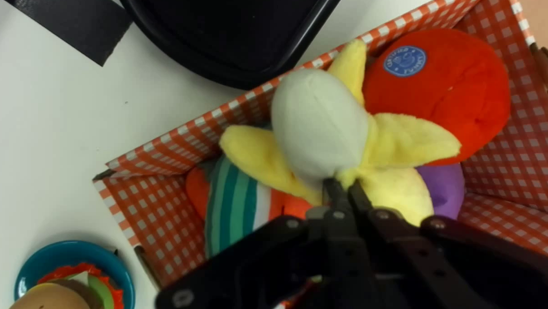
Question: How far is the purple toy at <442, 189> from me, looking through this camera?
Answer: 221 mm.

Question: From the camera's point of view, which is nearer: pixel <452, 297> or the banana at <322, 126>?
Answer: Pixel <452, 297>.

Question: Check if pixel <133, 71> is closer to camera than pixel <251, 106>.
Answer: No.

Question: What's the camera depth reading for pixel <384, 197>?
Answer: 149 mm.

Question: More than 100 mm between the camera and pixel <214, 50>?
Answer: Yes.

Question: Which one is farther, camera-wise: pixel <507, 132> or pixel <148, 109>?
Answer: Pixel <148, 109>.

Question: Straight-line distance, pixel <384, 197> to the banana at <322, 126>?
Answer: 43 mm.

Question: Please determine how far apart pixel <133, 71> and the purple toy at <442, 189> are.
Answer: 256 mm.

